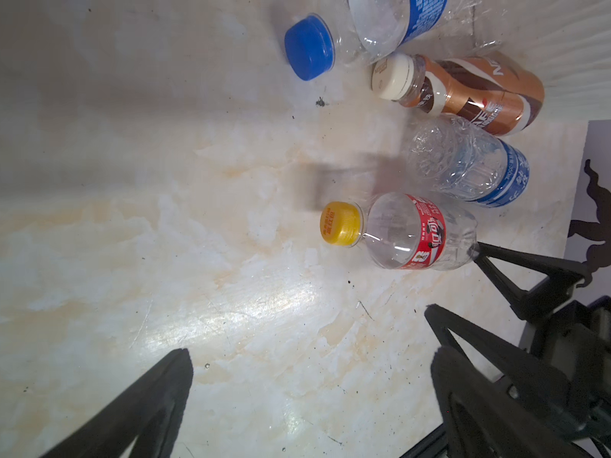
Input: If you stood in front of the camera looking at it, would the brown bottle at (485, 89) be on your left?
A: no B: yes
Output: B
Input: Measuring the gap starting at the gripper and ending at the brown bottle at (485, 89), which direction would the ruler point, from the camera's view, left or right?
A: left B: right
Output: B
